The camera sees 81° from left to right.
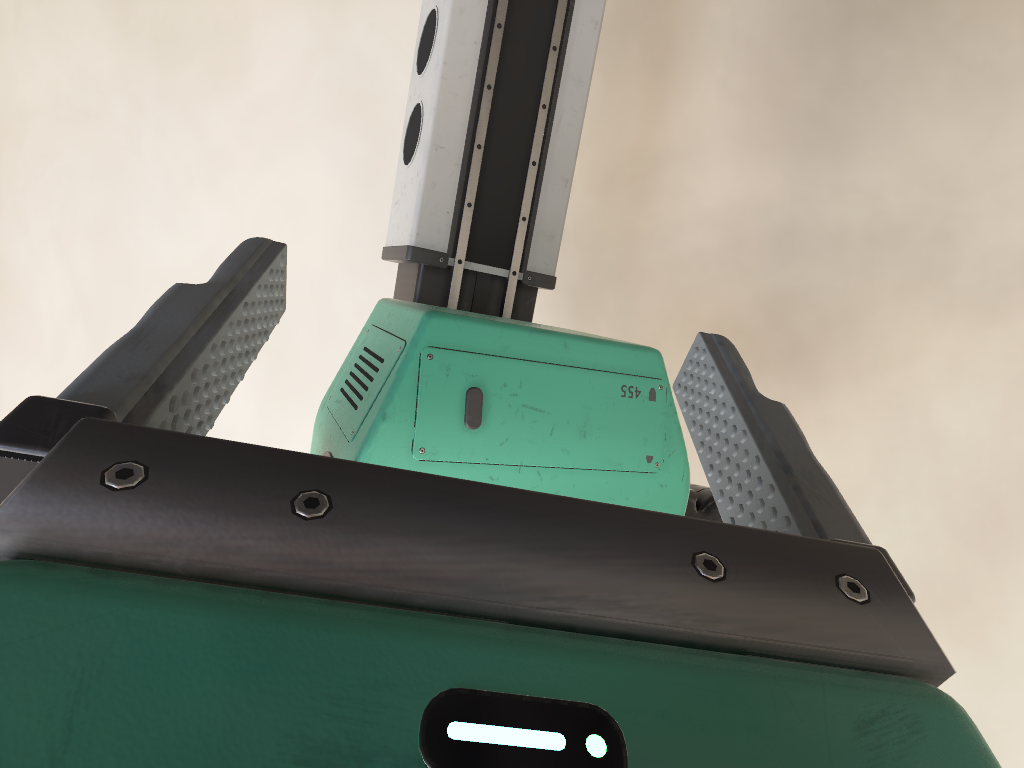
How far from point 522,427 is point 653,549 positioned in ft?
1.306

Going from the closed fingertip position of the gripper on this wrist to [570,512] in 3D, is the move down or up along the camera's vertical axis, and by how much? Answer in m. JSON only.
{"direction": "down", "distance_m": 0.035}

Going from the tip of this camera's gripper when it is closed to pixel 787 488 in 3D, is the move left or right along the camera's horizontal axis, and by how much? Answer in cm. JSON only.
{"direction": "right", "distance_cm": 5.9}

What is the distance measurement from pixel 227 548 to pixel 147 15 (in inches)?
70.52

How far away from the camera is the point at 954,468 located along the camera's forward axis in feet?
2.969

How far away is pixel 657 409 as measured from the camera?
538 millimetres

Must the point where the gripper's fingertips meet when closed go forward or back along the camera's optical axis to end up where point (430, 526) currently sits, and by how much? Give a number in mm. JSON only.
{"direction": "back", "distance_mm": 92}

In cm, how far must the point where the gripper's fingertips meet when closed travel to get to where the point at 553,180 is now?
54.9

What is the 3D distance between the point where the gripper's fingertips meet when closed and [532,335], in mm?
327

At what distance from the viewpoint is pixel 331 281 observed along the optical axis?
1.264 metres

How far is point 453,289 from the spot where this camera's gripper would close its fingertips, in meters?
0.488

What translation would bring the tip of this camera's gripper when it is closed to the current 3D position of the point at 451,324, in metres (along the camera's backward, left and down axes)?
(-0.294, 0.042, -0.028)

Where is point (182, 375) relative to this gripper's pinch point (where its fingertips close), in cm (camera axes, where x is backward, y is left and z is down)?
(6.1, 5.2, 1.6)

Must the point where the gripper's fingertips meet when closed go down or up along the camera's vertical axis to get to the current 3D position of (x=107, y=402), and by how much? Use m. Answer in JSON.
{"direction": "down", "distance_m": 0.020}

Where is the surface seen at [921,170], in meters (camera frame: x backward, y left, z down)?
(-0.897, -0.615, -0.321)

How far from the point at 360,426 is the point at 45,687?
0.408m

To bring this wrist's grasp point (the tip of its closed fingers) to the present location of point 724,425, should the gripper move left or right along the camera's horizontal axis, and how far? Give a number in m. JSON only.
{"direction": "right", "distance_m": 0.055}

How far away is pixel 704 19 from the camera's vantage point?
38.82 inches

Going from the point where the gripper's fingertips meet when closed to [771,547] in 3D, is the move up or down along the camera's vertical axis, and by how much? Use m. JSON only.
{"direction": "down", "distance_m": 0.040}

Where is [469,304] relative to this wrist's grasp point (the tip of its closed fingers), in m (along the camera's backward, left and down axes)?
(-0.498, 0.042, -0.071)
